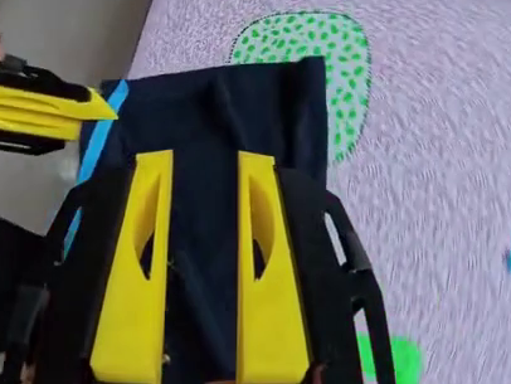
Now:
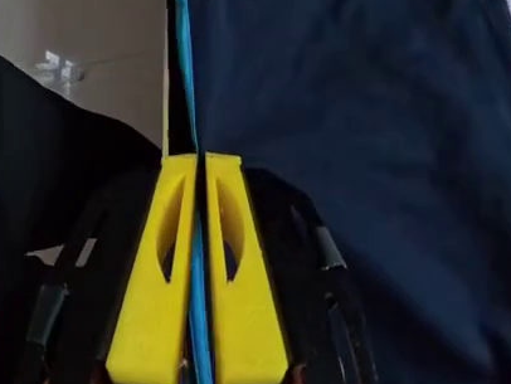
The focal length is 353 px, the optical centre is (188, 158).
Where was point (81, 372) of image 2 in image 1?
on the gripper
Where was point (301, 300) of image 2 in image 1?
on the gripper
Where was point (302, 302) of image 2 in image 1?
on the gripper
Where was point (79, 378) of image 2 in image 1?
on the gripper
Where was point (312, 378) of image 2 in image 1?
on the gripper
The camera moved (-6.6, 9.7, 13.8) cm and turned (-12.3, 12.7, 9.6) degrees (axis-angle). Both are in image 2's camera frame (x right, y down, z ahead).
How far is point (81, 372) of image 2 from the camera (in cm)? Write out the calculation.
Match in image 1: it moves with the camera, so can't triangulate
Estimated depth: about 5.8 cm
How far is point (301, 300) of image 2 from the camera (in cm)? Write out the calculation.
Match in image 1: it moves with the camera, so can't triangulate
Estimated depth: about 7.0 cm
